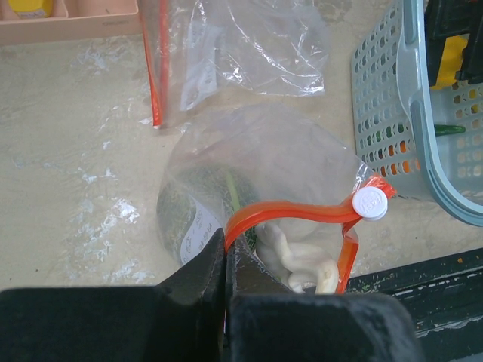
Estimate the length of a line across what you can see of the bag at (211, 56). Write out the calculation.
Physical span ≈ 23.5 cm
Edges: (148, 64), (326, 43)
Span in pixels = √((326 − 148)² + (64 − 43)²) = 179 px
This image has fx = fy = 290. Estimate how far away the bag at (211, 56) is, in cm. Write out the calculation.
Depth = focal length × physical span ÷ span in pixels = 290 × 23.5 ÷ 179 = 38.1 cm
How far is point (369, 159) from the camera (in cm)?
39.4
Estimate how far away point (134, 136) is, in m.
0.391
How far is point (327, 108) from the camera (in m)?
0.435
